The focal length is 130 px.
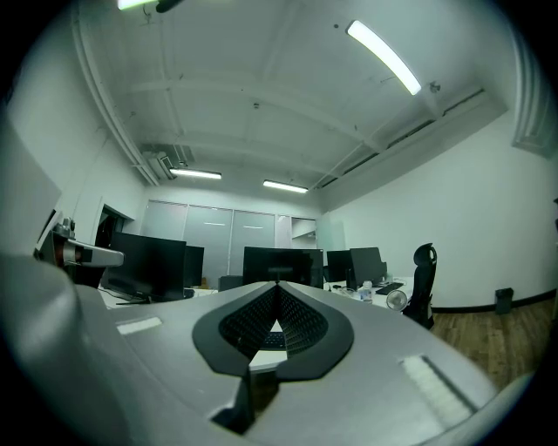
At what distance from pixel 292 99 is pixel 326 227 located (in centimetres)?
303.6

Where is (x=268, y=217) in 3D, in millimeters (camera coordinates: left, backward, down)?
(293, -3621, -48)

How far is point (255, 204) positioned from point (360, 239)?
2870 millimetres

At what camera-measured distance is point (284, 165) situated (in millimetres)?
3604

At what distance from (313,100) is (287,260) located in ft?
8.060

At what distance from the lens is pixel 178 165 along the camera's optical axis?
3.049 metres

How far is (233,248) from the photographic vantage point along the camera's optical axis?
310.4 cm

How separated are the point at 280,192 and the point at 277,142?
151.4 centimetres

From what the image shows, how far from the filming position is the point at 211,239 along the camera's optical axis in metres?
2.976

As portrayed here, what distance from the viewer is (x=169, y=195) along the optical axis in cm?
281.8

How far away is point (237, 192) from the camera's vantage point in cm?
349.1

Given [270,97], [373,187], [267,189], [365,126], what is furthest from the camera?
[267,189]

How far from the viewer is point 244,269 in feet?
2.588

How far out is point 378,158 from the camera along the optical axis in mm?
2455

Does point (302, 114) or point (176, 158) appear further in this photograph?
point (176, 158)

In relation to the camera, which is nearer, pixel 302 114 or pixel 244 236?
pixel 302 114

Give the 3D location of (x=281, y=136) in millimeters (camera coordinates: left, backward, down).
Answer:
(-35, -2586, -1800)

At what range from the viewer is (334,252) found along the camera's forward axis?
1.477 m

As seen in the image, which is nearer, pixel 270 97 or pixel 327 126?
pixel 270 97

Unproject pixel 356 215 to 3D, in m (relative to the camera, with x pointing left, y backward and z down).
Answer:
(-1.948, -3.073, -0.088)

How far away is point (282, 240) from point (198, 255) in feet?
8.656

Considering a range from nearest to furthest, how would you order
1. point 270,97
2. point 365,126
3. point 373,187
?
point 270,97 → point 365,126 → point 373,187

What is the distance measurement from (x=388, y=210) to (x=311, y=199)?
7.842 feet
